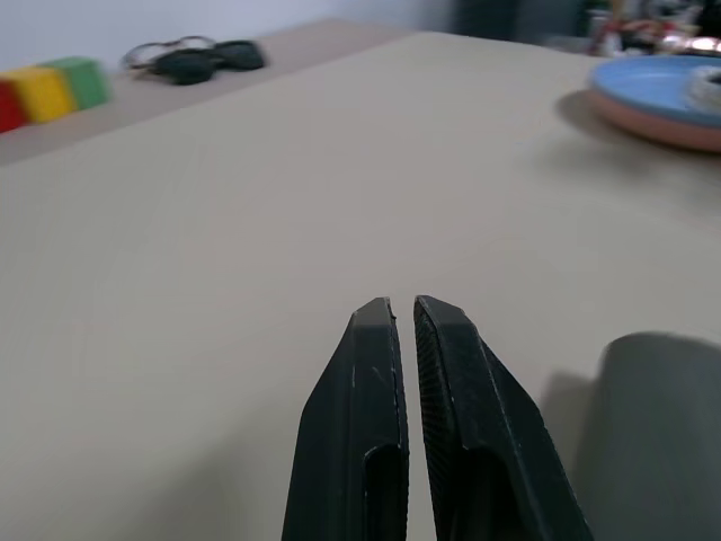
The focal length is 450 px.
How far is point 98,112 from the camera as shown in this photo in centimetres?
44.8

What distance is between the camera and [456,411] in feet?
0.207

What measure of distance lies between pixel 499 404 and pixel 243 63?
22.91 inches

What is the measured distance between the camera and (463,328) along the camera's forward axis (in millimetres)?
79

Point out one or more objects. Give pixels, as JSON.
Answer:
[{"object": "salmon pink plate", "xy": [655, 122]}]

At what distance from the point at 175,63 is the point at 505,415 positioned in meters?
0.562

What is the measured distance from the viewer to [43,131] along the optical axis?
1.335ft

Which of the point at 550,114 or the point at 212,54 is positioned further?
the point at 212,54

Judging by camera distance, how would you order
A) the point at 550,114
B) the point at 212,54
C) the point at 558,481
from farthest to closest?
the point at 212,54, the point at 550,114, the point at 558,481

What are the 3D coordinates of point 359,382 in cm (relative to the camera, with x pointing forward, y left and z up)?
(6.8, 0.0, -1.7)

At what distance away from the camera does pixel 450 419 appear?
0.063 meters

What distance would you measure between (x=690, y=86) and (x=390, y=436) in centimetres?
50.1

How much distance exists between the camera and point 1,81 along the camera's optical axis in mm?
393

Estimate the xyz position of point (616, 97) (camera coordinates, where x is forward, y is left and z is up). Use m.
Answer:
(0.353, -0.206, 0.141)

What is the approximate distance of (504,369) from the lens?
0.072 meters

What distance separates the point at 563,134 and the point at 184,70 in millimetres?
413

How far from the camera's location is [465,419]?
0.203 ft

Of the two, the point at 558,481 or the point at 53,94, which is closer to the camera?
the point at 558,481
